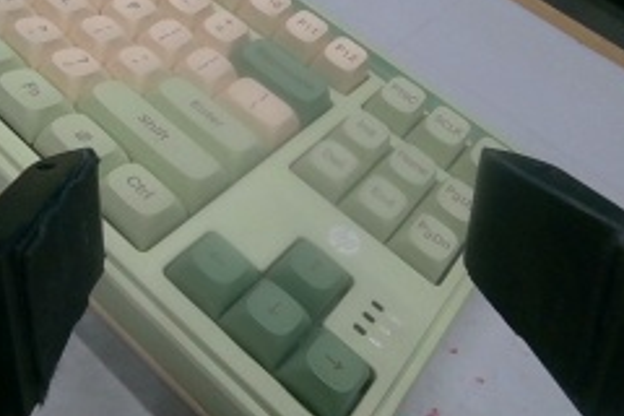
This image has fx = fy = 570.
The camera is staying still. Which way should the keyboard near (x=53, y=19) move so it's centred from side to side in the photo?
right
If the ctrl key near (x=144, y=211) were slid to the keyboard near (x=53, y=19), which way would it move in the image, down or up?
up
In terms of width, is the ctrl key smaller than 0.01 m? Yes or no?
no
